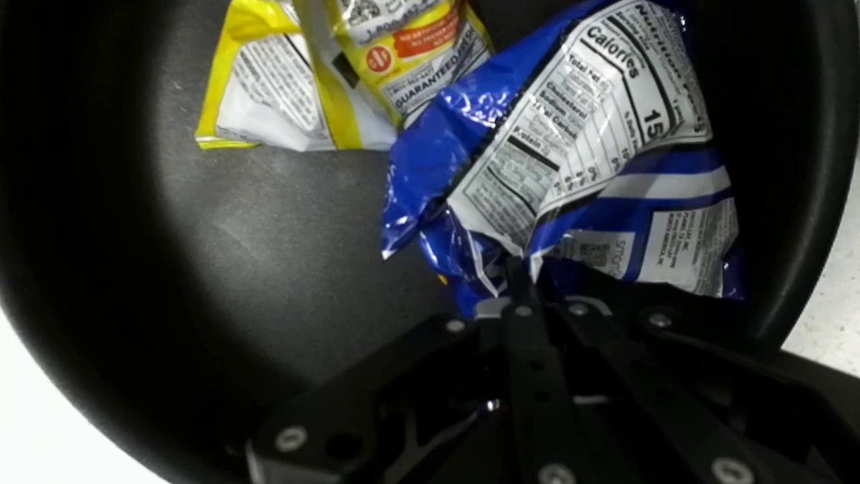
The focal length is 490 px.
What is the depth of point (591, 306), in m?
0.13
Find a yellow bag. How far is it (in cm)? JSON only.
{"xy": [285, 101], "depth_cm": 16.0}
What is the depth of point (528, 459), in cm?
7.2
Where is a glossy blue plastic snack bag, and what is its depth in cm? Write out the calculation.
Location: (556, 170)
Opposite edges: (390, 167), (709, 146)
Span in the image = √((709 - 390)² + (167 - 146)²) = 320 px
Physical span ≈ 9.9 cm
Depth = focal length · physical span / span in the image = 490 · 9.9 / 320 = 15.2 cm
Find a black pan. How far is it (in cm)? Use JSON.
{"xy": [201, 290], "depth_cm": 21.2}
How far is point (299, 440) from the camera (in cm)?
8.4
